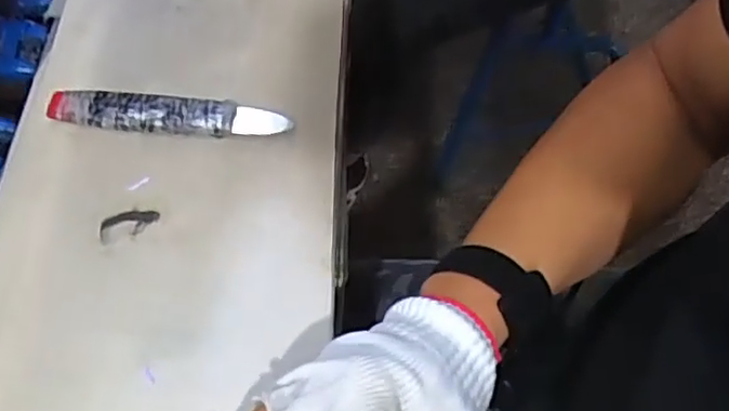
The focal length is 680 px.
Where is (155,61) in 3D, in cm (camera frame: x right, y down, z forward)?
(-15.6, -10.7, 50.2)

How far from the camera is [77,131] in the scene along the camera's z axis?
470mm

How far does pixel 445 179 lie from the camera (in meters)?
1.292

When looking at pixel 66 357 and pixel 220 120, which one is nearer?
pixel 66 357

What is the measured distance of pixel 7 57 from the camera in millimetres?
581

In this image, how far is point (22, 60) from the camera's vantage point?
0.584 metres

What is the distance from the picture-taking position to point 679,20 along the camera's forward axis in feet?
1.306

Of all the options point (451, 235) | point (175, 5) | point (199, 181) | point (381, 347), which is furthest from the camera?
point (451, 235)

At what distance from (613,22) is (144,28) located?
128.2cm

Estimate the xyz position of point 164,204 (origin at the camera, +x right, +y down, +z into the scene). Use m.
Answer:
(-0.132, 0.000, 0.448)

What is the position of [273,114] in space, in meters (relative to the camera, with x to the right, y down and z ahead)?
(-0.064, -0.064, 0.474)

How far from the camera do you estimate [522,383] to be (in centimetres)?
48.7

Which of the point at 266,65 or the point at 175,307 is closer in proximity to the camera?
the point at 175,307

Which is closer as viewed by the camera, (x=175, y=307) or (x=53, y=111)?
(x=175, y=307)

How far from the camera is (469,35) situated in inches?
35.31

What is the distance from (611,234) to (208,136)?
0.272 m

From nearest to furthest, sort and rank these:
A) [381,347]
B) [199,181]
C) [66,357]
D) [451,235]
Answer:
1. [381,347]
2. [66,357]
3. [199,181]
4. [451,235]

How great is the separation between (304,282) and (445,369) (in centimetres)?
13.3

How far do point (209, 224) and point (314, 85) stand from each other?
12.7cm

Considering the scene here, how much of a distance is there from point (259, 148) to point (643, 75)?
24.9 centimetres

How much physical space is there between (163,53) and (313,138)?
0.448 ft

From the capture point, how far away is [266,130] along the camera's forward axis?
18.52 inches

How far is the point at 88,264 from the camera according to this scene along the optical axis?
0.425 meters
